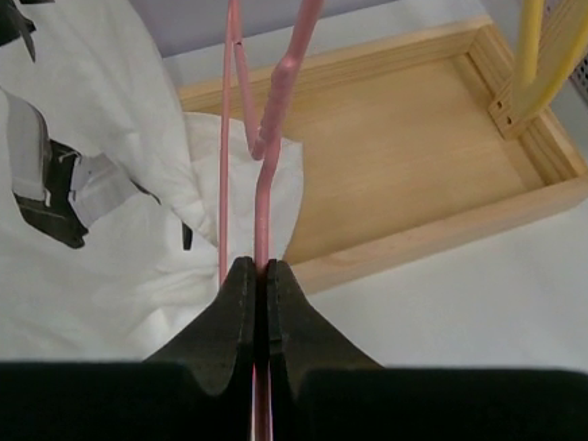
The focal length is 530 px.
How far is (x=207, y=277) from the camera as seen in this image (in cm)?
44.6

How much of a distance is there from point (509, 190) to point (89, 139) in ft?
1.393

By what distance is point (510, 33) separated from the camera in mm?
664

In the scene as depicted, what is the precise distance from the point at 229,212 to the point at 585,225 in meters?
0.371

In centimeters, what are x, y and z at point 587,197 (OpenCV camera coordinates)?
(31.4, -2.5, 57.2)

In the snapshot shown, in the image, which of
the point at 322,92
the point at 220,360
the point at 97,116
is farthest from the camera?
the point at 322,92

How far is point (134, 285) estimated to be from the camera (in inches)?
15.94

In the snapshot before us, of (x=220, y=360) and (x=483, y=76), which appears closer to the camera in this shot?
(x=220, y=360)

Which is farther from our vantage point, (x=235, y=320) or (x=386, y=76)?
(x=386, y=76)

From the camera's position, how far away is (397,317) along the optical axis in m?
0.507

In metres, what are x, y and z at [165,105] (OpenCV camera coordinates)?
(-0.125, -0.111, 0.500)

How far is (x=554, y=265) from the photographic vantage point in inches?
21.18

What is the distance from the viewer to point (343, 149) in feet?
1.888

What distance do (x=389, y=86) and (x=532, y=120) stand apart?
0.159 meters

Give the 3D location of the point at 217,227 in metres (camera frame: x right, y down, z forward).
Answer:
(-0.070, 0.006, 0.481)

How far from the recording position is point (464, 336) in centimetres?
50.3

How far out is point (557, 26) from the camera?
468 millimetres

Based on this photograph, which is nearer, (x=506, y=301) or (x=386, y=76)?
(x=506, y=301)

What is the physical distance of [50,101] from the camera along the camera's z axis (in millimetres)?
331

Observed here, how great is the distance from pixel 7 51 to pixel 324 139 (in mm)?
352

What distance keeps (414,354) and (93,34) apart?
391 mm

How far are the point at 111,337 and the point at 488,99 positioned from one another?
48.5 centimetres

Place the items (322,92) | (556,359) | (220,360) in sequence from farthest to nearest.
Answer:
(322,92) → (556,359) → (220,360)
